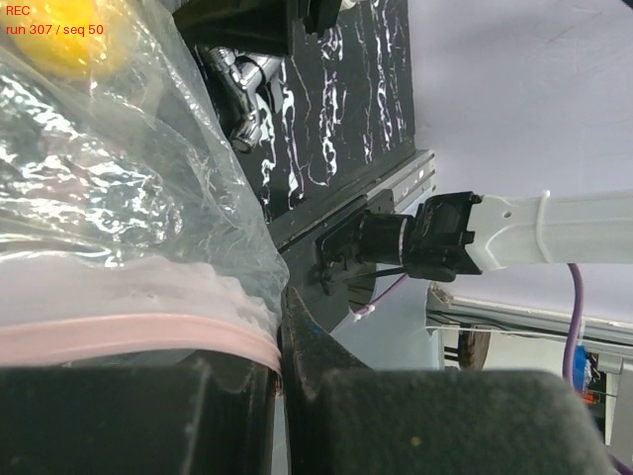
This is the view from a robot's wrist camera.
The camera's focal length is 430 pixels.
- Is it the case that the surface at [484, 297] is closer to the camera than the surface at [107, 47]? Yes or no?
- No
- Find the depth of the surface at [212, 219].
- 0.341 m from the camera.
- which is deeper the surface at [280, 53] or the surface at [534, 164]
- The surface at [534, 164] sits farther back.
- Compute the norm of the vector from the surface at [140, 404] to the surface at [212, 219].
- Close to 0.319 m.
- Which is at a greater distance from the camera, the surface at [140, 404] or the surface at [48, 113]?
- The surface at [48, 113], I'd say.
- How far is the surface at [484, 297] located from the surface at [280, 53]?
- Roughly 0.680 m.
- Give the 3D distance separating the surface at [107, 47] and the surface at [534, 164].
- ~0.646 m
